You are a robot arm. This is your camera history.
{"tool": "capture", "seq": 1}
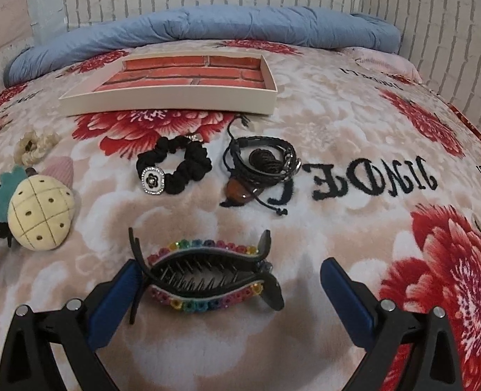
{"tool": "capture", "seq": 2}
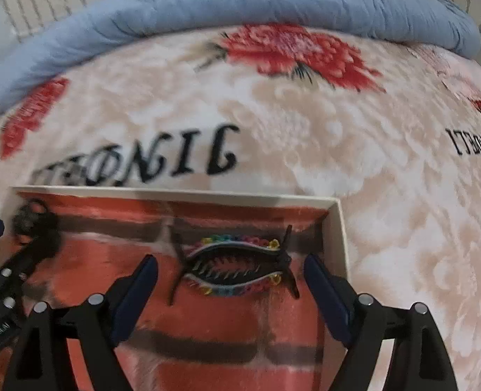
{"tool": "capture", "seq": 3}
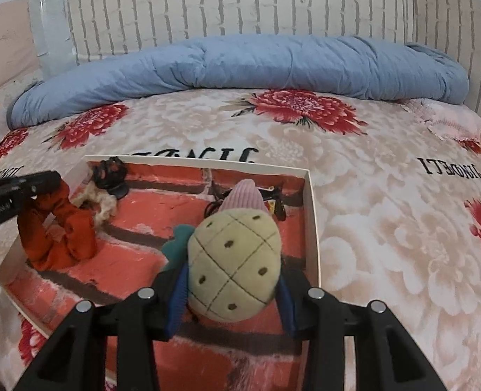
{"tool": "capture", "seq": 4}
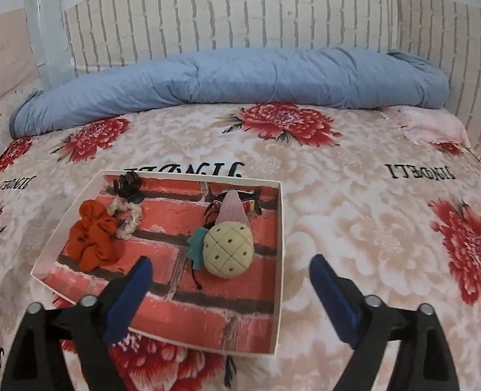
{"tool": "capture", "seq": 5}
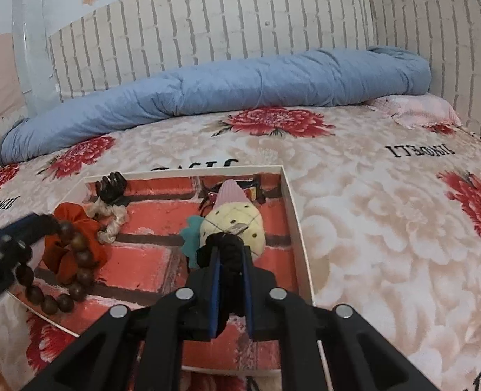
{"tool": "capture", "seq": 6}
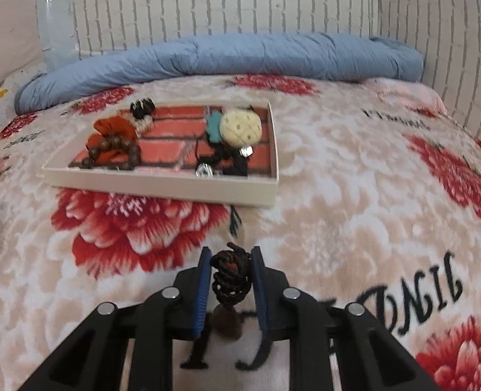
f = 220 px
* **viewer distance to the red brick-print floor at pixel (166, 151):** 298 millimetres
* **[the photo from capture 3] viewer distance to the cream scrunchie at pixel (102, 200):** 223 millimetres
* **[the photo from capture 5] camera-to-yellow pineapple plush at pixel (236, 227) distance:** 170 millimetres
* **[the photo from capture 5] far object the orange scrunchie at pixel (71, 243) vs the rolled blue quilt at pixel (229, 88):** The rolled blue quilt
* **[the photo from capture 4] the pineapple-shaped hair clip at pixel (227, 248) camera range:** 217 millimetres
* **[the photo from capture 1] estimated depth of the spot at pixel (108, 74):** 343 millimetres
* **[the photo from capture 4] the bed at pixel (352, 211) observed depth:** 302 millimetres
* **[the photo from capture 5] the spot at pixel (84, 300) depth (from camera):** 159 millimetres
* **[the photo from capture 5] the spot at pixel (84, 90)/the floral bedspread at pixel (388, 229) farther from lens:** The spot at pixel (84, 90)
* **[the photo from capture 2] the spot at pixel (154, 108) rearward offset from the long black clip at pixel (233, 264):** 96 millimetres
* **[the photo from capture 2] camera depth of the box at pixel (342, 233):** 118 millimetres
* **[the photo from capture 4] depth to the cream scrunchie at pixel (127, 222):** 298 millimetres
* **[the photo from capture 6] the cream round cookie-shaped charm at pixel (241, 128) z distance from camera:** 266 millimetres
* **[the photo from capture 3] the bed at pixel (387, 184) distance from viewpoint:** 253 millimetres
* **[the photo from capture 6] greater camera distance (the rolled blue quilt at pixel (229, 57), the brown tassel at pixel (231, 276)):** The rolled blue quilt
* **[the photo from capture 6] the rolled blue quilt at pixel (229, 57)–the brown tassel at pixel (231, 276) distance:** 754 millimetres
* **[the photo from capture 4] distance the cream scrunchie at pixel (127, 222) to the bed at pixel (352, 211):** 346 millimetres
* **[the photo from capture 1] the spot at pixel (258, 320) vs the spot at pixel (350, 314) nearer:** The spot at pixel (350, 314)
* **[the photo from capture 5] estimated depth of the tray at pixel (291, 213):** 223 millimetres
